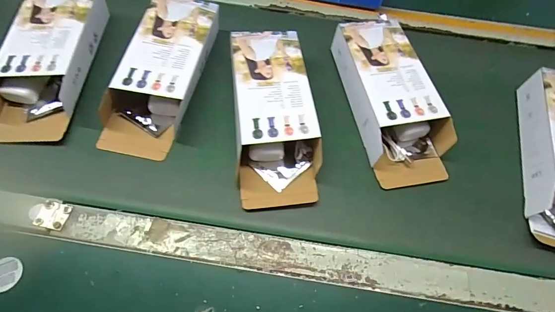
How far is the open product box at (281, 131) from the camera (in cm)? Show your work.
Edge pixels: (272, 30), (282, 207)
Actual span ~ 23.8 cm
Span in the image = sqrt((282 - 272)**2 + (207 - 30)**2) = 177 px
Focal length ~ 340 px
Distance = focal length * actual span / span in the image = 340 * 23.8 / 177 = 45.7 cm
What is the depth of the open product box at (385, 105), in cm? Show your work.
Edge pixels: (369, 21), (426, 183)
Actual span ~ 24.3 cm
Span in the image = sqrt((426 - 369)**2 + (183 - 21)**2) = 172 px
Distance = focal length * actual span / span in the image = 340 * 24.3 / 172 = 48.0 cm
